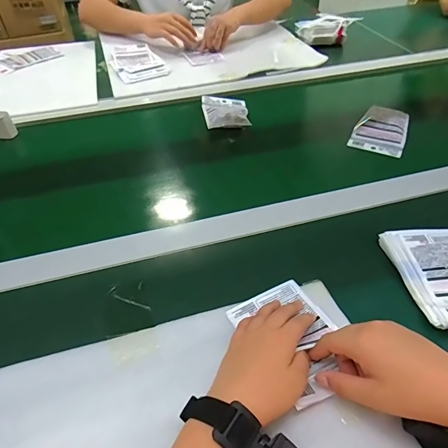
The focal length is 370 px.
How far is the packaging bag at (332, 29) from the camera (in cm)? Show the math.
Endpoints: (295, 22), (360, 20)
True size ≈ 19.0 cm
Size in the image = √((360 - 295)² + (22 - 20)²) = 65 px
Distance = focal length · true size / size in the image = 370 · 19.0 / 65 = 108.2 cm
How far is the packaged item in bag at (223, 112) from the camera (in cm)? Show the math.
Endpoints: (202, 112), (248, 112)
True size ≈ 9.7 cm
Size in the image = 248 - 202 = 46 px
Distance = focal length · true size / size in the image = 370 · 9.7 / 46 = 78.0 cm
